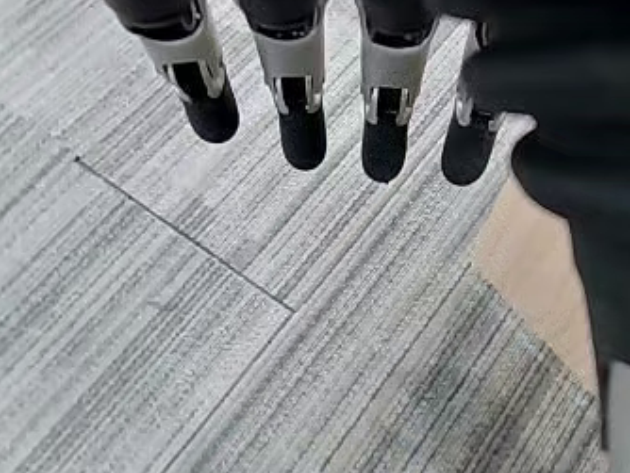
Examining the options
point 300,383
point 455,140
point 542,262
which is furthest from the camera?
point 300,383

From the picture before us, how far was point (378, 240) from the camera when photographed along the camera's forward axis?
0.645 metres

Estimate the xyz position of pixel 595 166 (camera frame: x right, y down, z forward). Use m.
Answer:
(0.025, -0.006, 0.052)

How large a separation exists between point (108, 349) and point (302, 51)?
0.508 m

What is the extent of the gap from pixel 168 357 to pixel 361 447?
21.0cm

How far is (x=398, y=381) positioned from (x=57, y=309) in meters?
0.354

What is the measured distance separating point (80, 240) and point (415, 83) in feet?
1.838

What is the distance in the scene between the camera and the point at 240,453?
0.540 meters

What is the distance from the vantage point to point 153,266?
0.632m

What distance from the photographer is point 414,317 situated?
601mm

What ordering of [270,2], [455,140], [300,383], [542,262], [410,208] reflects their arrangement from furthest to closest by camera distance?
[410,208]
[300,383]
[542,262]
[455,140]
[270,2]

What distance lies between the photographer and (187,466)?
534mm

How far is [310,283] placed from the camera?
622mm

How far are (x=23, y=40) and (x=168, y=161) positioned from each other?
26.2 centimetres

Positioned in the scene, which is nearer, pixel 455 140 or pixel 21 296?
pixel 455 140

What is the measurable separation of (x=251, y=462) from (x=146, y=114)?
0.428 meters

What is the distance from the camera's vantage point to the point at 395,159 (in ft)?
0.623

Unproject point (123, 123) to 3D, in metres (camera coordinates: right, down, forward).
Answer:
(-0.222, -0.129, 0.726)

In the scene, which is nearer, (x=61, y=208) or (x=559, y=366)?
(x=559, y=366)

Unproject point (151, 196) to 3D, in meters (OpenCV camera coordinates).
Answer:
(-0.180, -0.042, 0.677)

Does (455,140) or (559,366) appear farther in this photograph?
(559,366)

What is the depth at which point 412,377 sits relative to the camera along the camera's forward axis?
57.1cm

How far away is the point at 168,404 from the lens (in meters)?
0.562
